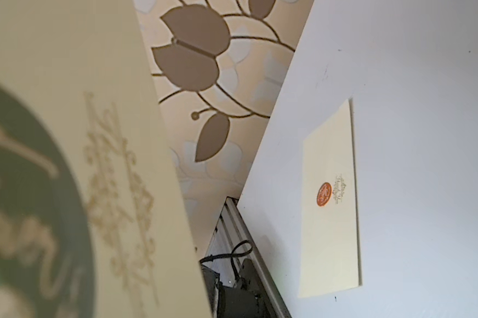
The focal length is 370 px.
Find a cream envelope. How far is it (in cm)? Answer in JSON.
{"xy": [328, 173], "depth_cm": 47.0}
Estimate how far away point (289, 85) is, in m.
0.675
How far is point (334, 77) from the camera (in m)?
0.523
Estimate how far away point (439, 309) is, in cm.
27.9
